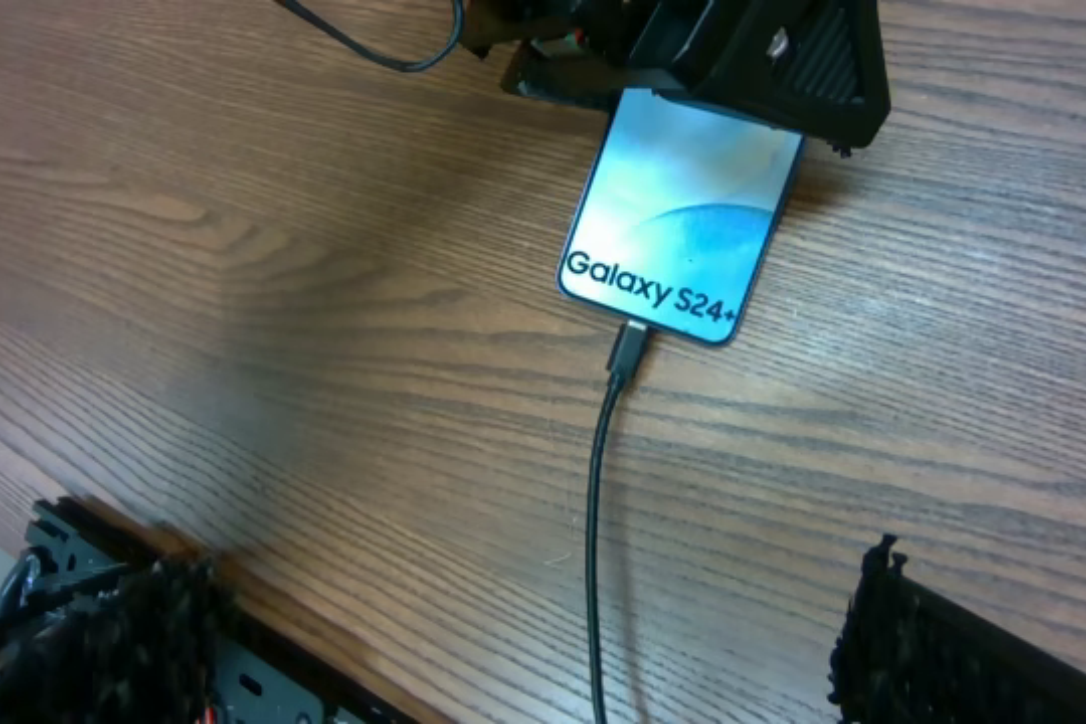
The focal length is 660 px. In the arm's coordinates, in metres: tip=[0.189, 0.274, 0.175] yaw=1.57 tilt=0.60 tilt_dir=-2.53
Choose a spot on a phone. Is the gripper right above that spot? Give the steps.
Phone: pixel (692, 171)
Where the gripper would land: (705, 467)
Gap right in the image: about -0.002 m
Gap up in the image: about 0.118 m
Image right, in the arm's axes = (cos(yaw), sin(yaw)) = (cos(1.57), sin(1.57)) = (0.001, 1.000)
Image up, in the arm's axes = (-sin(yaw), cos(yaw)) = (-1.000, 0.001)
Move = gap right * image right + gap up * image up = -0.002 * (0.001, 1.000) + 0.118 * (-1.000, 0.001) = (-0.118, -0.002) m
Goal = tip + move = (0.189, 0.274) + (-0.118, -0.002) = (0.071, 0.272) m
Length of the move = sqrt((-0.118)^2 + (-0.002)^2) = 0.118 m
Lined up (within 0.02 m)? 0.118 >= 0.02, so no
